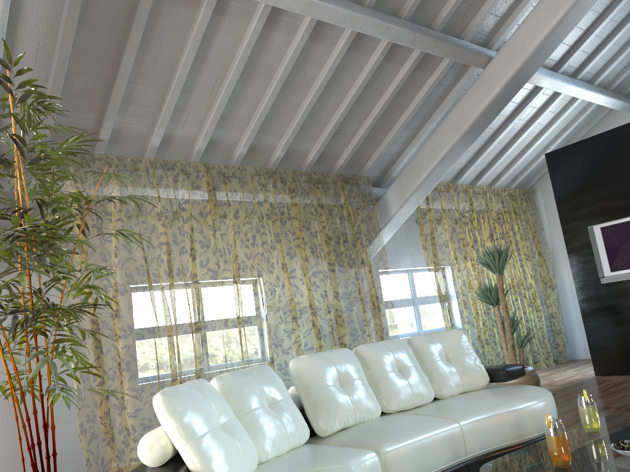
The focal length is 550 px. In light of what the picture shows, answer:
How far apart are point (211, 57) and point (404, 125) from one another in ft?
7.87

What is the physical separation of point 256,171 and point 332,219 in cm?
194

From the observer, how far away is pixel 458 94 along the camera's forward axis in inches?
229

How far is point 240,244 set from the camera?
410 inches

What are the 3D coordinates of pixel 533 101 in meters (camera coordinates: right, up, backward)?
(2.60, 1.61, -6.51)

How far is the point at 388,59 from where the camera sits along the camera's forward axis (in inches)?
200

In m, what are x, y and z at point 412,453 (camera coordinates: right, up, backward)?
(0.45, -1.00, -2.52)

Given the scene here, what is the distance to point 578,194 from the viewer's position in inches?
244

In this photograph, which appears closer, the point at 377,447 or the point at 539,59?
the point at 377,447

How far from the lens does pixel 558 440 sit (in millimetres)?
1956

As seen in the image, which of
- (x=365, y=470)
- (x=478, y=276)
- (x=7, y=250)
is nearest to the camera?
(x=365, y=470)

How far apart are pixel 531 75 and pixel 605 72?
2.15 meters

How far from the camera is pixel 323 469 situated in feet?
7.06

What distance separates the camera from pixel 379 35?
4441 mm

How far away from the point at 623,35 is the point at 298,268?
20.8 ft

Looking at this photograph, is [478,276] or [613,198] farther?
[478,276]

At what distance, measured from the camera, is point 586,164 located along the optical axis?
20.1ft

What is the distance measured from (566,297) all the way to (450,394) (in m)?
5.41

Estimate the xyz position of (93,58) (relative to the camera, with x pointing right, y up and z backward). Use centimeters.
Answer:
(-158, 127, -388)

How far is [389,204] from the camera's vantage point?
6314mm

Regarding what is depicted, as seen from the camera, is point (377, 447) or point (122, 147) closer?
point (377, 447)

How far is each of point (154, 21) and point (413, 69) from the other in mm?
2561

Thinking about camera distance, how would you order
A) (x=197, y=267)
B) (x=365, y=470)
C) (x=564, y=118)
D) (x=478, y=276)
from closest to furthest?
(x=365, y=470)
(x=564, y=118)
(x=197, y=267)
(x=478, y=276)
